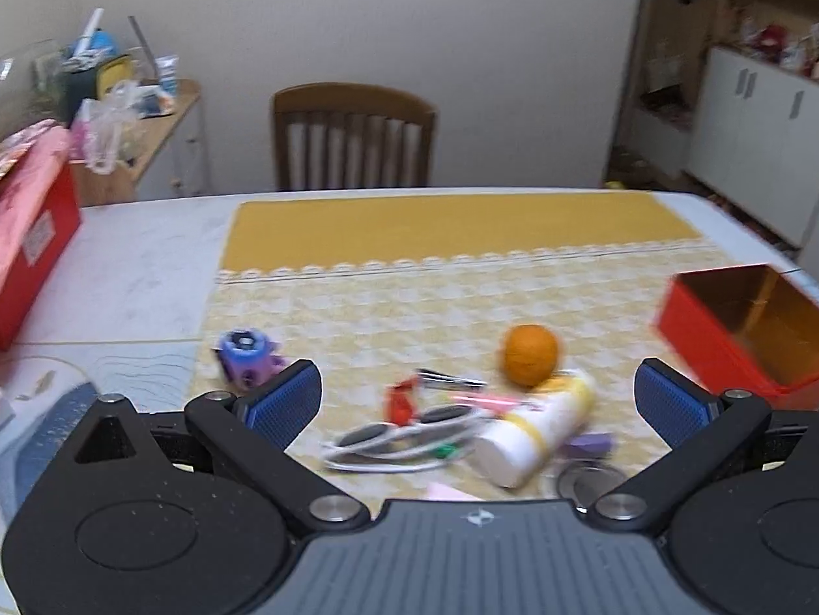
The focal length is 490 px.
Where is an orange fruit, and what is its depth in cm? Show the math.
Pixel: (532, 347)
Opposite edges: (522, 386), (537, 324)
Apparent size = sqrt((537 - 522)**2 + (386 - 324)**2) = 64 px
Physical size ~ 5.4 cm
Depth = focal length * physical size / apparent size = 490 * 5.4 / 64 = 41.3 cm
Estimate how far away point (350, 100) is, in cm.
118.6
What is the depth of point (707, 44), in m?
2.52
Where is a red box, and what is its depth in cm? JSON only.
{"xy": [742, 326], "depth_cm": 54.0}
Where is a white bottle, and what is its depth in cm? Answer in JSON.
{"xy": [524, 438], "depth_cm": 31.7}
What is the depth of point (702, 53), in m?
2.63
